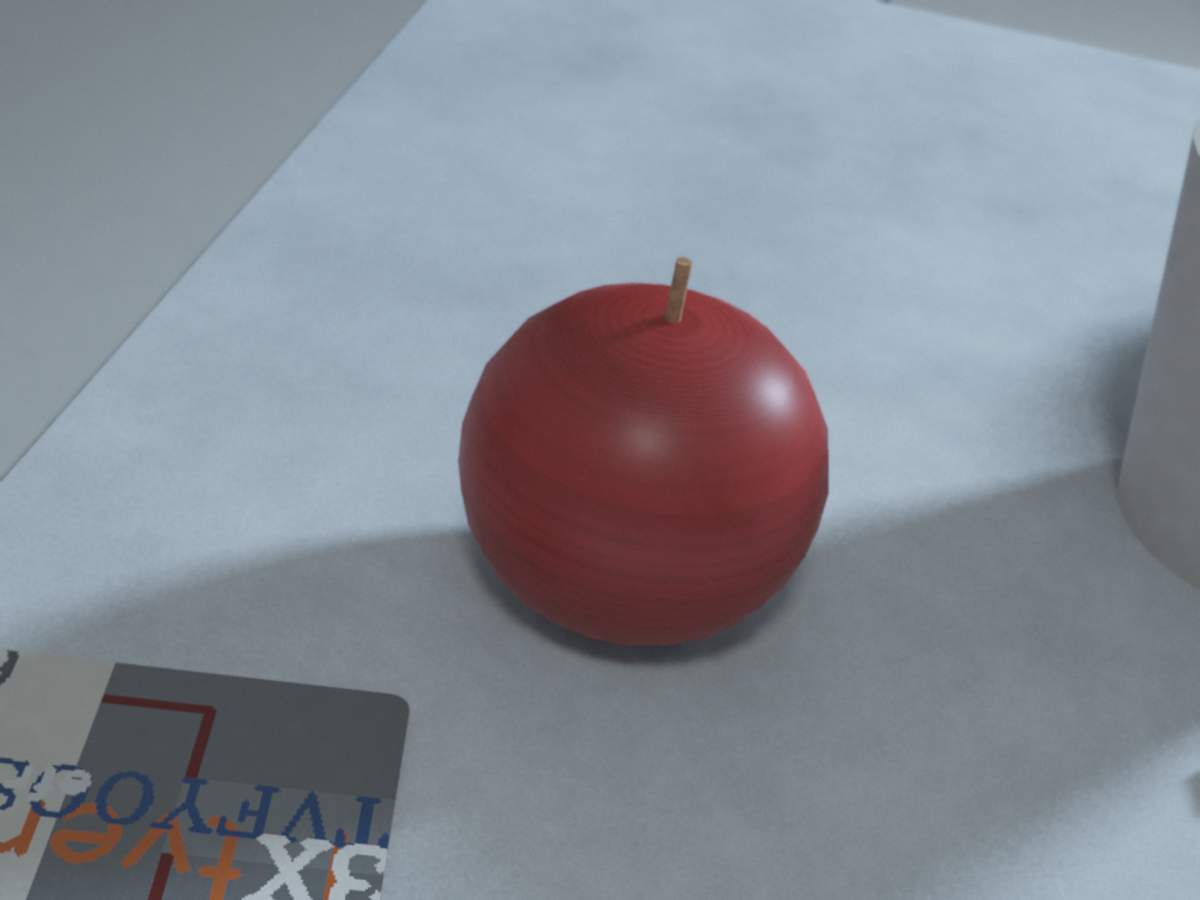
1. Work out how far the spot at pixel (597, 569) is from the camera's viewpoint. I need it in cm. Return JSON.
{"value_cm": 23.1}
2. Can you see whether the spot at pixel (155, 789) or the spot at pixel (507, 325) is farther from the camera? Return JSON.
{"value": "spot at pixel (507, 325)"}
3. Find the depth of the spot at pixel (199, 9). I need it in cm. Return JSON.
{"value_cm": 202.3}
